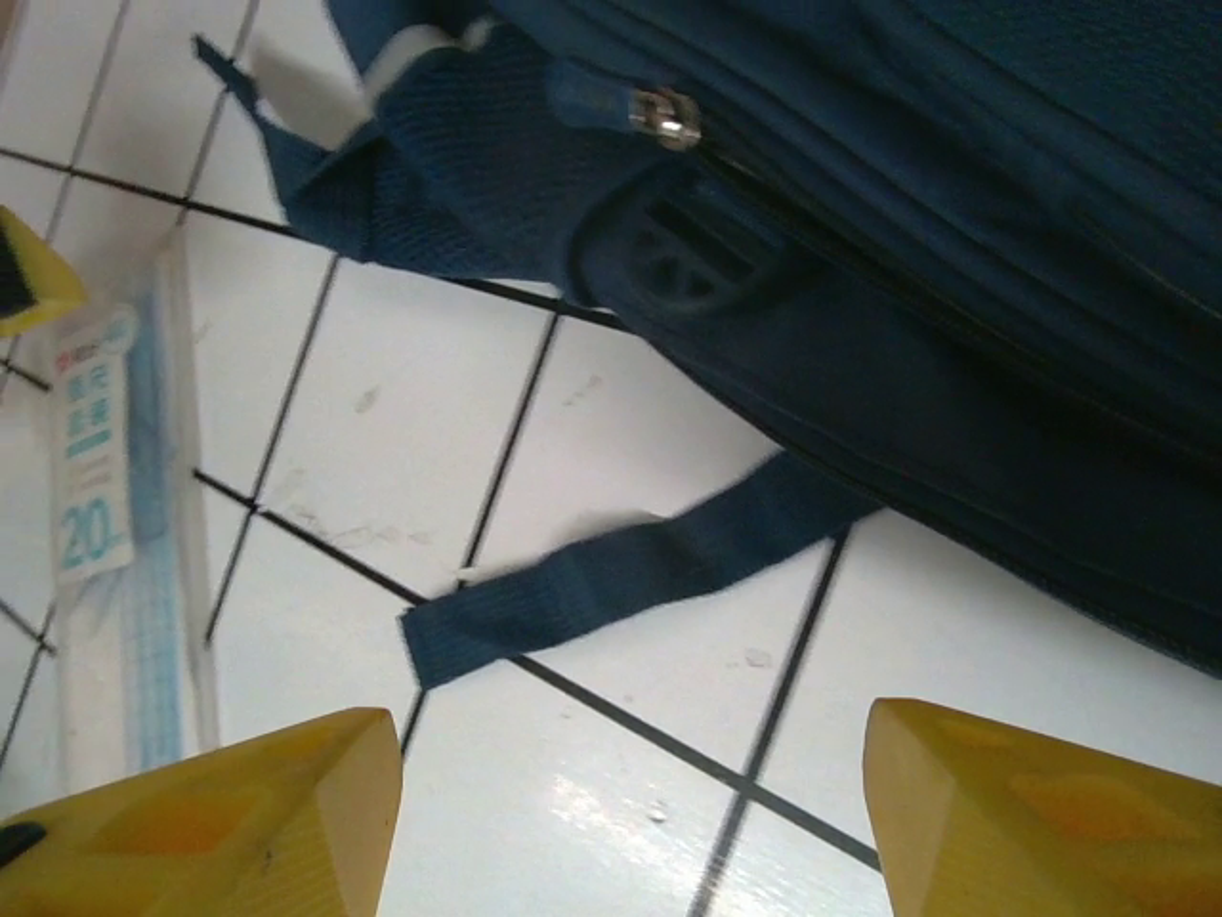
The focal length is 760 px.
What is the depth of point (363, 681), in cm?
24.2
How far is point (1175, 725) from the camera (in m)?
0.148
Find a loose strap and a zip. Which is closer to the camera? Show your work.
Loose strap: pixel (611, 574), depth ≈ 20.0 cm
Zip: pixel (665, 119), depth ≈ 14.5 cm
Comparison: 14.5 < 20.0
Closer to the camera: zip
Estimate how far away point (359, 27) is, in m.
0.193
